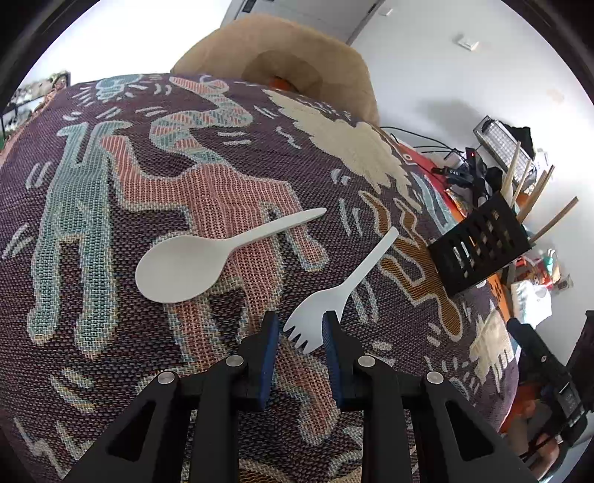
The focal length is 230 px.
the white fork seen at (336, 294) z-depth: 0.156 meters.
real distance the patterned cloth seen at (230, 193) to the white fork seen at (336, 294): 0.106 meters.
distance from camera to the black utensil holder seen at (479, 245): 0.196 meters.
